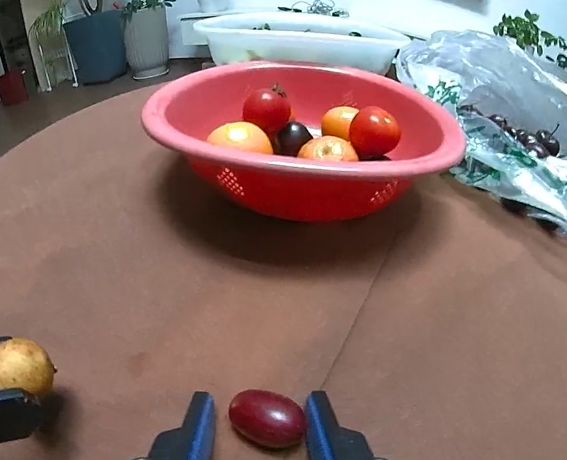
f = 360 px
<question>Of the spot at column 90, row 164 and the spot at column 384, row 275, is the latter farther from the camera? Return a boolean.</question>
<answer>false</answer>
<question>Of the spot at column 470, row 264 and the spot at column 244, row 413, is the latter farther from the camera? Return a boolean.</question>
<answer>false</answer>
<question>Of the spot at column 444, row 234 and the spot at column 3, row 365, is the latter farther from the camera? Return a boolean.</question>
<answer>false</answer>
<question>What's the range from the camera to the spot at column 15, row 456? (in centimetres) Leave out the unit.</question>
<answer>8.8</answer>
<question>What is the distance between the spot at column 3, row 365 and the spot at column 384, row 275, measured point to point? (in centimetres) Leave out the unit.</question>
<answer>17.1</answer>
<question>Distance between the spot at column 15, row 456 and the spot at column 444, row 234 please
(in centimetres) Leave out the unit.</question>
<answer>25.4</answer>
